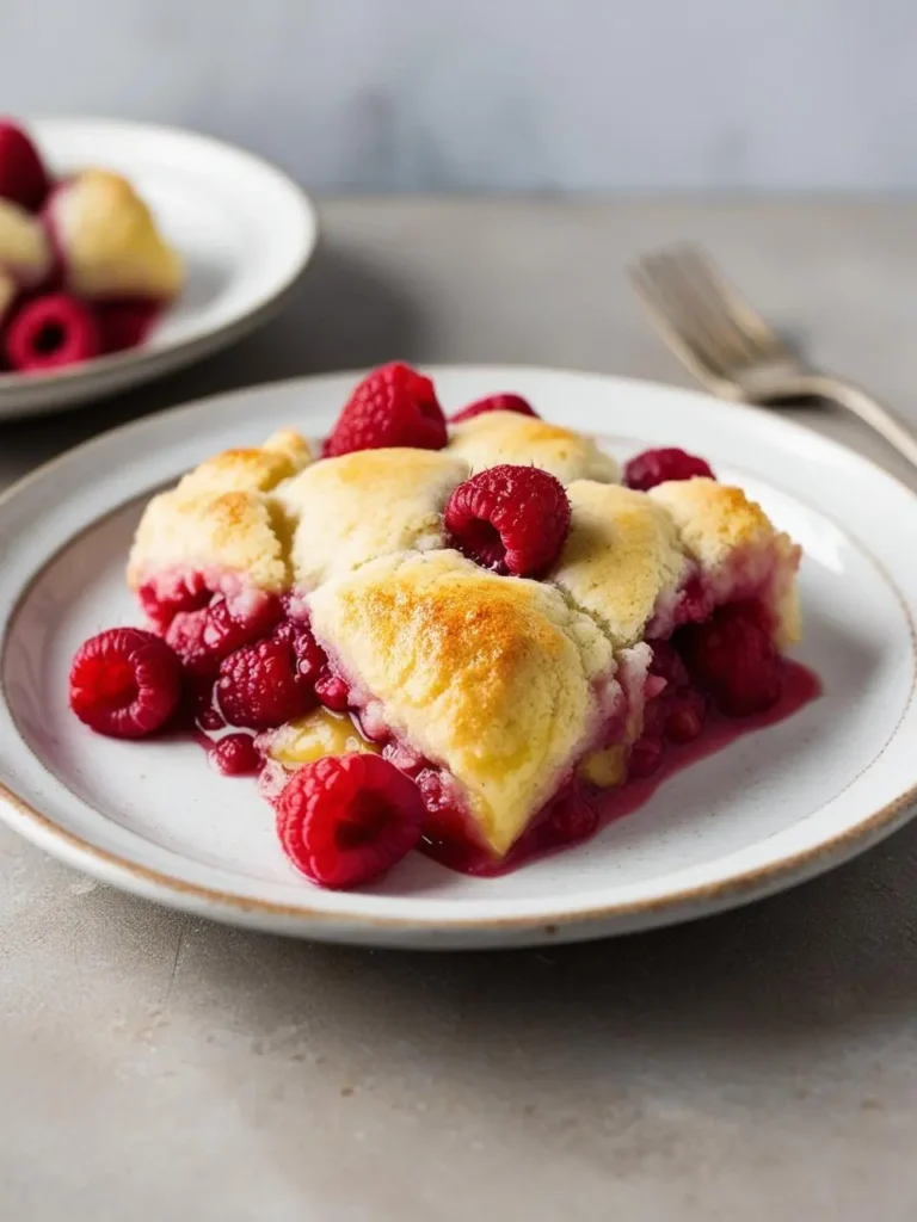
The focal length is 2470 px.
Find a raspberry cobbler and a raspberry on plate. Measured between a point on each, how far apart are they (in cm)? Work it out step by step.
Raspberry cobbler: at (443, 628), depth ≈ 42.0 cm
Raspberry on plate: at (349, 819), depth ≈ 40.3 cm
Difference across the image ≈ 3.5 cm
Depth difference = 42.0 − 40.3 = 1.7 cm
Total distance = √(difference across the image² + depth difference²) = √(3.5² + 1.7²) = 3.9 cm
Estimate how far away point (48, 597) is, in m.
0.48
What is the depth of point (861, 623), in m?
0.47
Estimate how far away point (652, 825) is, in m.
0.42
